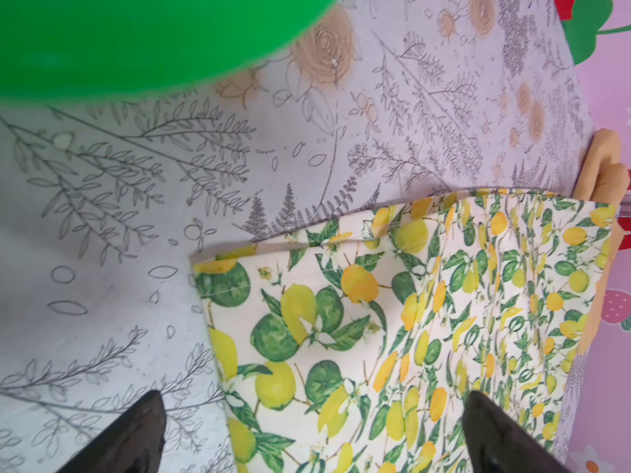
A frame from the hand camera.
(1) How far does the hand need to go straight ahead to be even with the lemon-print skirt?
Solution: 74 mm
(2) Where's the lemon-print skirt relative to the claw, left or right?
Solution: Right
